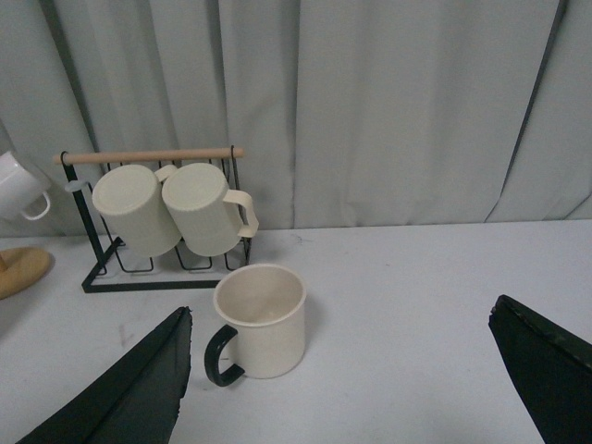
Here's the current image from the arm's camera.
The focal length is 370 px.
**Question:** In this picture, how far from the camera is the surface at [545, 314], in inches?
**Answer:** Close to 18.0 inches.

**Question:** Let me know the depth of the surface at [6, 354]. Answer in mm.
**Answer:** The camera is 421 millimetres from the surface at [6, 354].

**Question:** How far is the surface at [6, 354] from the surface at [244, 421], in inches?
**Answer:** The distance is about 11.7 inches.

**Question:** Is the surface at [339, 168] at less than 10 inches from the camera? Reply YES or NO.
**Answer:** NO.

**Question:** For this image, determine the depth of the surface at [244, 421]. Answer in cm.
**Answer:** Roughly 34.6 centimetres from the viewpoint.

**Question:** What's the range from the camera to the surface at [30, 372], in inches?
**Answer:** Its depth is about 15.7 inches.

